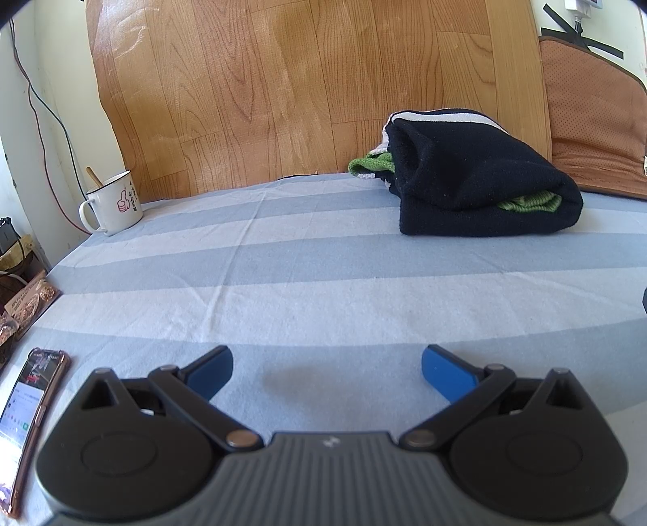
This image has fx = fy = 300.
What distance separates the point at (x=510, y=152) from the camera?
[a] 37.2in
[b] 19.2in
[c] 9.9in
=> c
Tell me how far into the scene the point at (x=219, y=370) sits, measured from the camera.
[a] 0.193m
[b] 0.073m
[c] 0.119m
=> c
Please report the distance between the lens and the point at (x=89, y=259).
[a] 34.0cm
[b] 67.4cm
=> a
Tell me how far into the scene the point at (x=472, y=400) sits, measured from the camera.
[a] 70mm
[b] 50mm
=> a
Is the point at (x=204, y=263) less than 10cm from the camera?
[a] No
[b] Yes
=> a
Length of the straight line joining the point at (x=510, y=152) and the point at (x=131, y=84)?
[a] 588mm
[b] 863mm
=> a
